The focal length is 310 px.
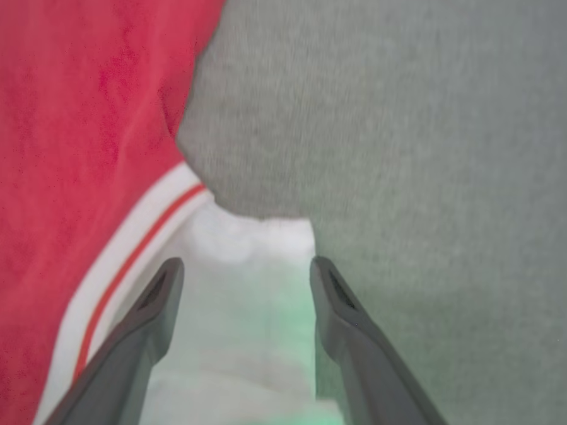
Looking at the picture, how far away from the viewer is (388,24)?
0.16 meters

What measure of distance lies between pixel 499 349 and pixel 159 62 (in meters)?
0.19

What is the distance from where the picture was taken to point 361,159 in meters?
0.15

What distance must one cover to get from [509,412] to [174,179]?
169 mm

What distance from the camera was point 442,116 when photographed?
5.97 inches

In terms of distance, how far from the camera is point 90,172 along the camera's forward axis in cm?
13.0

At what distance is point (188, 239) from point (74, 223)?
0.05 metres

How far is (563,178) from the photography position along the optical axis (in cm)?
15.4

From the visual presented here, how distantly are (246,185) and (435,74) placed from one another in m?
0.10

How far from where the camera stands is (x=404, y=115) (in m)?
0.15

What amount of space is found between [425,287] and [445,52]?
11.0 centimetres

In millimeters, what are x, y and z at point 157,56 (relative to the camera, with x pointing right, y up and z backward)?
(-59, 73, -139)

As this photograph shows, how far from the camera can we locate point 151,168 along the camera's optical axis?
0.13 m

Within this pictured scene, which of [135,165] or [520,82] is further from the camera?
[520,82]

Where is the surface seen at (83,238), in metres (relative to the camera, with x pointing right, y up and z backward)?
(-0.085, -0.011, -0.122)

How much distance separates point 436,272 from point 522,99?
0.300 feet

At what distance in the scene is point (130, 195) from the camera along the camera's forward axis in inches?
4.90

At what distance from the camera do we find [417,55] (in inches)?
6.12

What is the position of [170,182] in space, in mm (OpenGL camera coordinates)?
(-48, 13, -127)
